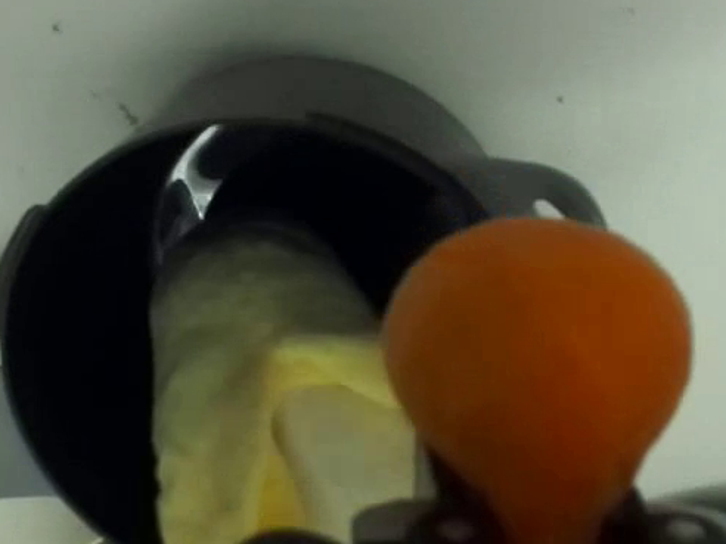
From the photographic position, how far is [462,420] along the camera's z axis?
13.7 cm

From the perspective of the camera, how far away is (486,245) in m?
0.146

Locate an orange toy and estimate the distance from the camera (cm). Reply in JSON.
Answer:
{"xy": [536, 357], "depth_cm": 13.6}

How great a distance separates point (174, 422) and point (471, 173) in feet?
0.245

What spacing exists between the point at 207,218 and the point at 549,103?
0.305ft

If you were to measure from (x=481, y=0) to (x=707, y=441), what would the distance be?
0.474 ft

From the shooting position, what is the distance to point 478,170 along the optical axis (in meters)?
0.211

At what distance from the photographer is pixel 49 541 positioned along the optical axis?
340 millimetres

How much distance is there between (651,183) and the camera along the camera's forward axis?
0.294 m

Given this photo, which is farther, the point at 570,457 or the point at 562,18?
the point at 562,18

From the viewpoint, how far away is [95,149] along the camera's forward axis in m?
0.292

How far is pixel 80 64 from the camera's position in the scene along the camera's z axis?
28.4cm

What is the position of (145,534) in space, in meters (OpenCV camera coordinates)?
(-0.051, 0.061, 0.246)

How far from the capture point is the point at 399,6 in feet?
0.912

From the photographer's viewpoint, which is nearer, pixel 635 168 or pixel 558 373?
pixel 558 373

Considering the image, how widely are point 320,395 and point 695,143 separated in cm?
14.3

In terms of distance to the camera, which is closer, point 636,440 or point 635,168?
point 636,440

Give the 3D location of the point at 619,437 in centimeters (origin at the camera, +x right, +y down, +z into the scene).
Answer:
(3.2, 2.1, 13.6)
